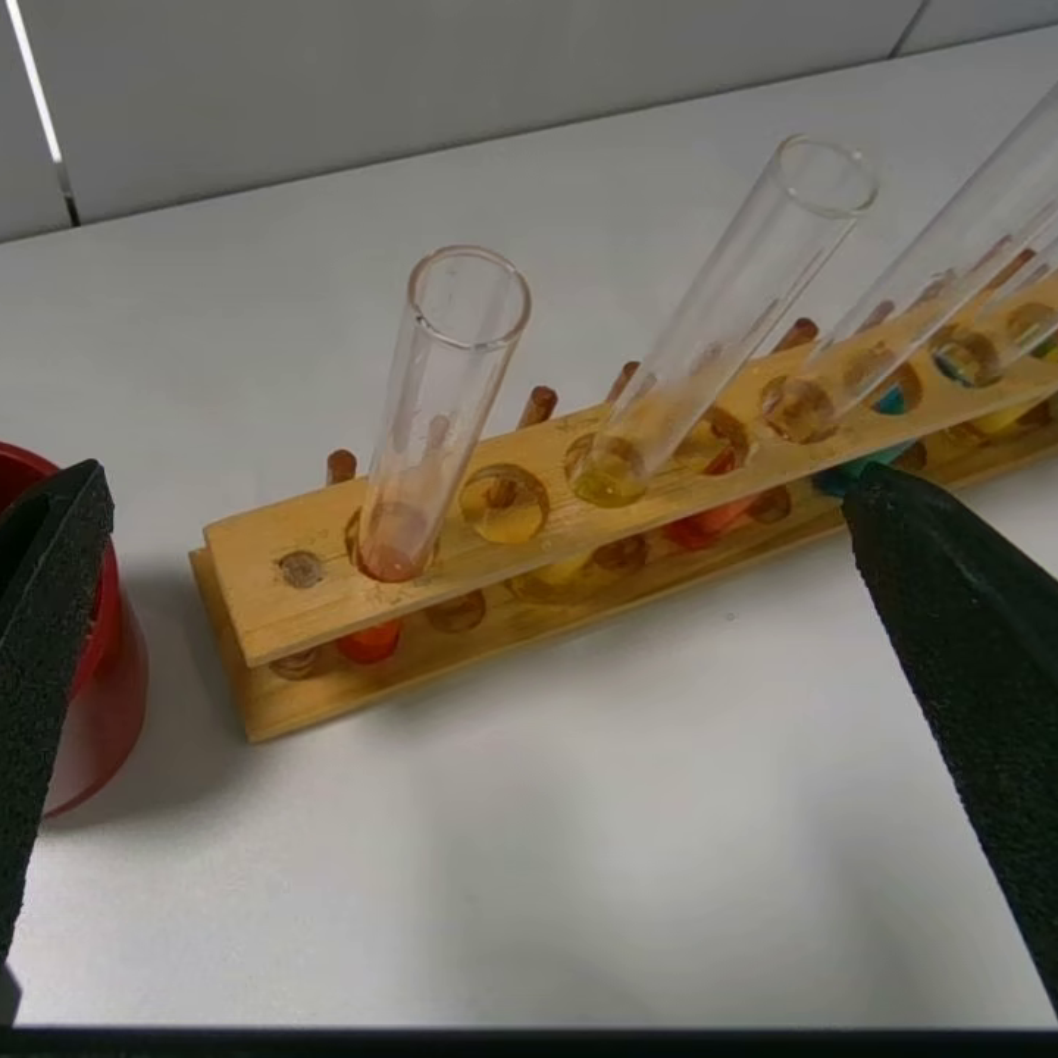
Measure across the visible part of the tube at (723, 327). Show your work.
Real span ≈ 1.8 cm
Opposite edges: (681, 298), (759, 352)
Apparent span = √((759 - 681)² + (352 - 298)²) = 95 px
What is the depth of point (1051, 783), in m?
0.08
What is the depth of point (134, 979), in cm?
25.9
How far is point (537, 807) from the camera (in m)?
0.29
